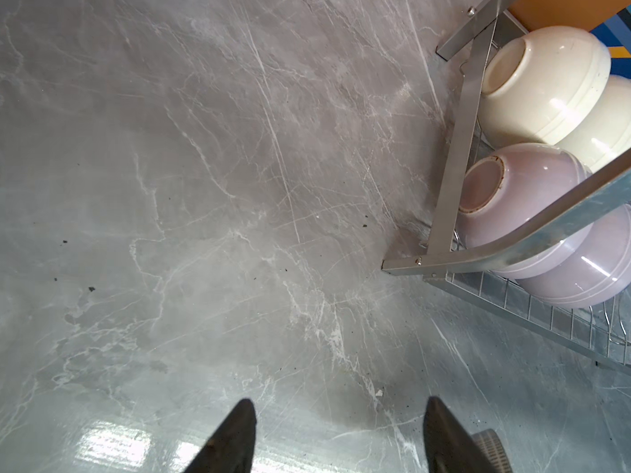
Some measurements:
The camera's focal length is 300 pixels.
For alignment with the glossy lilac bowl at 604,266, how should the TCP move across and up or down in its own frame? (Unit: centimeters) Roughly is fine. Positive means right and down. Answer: +21, +4
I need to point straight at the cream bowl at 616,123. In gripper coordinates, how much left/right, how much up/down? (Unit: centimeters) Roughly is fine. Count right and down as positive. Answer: +25, -6
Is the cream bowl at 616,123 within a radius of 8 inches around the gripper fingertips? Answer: nope
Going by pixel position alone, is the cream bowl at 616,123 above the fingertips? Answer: yep
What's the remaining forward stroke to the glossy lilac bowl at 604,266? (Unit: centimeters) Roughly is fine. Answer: 15
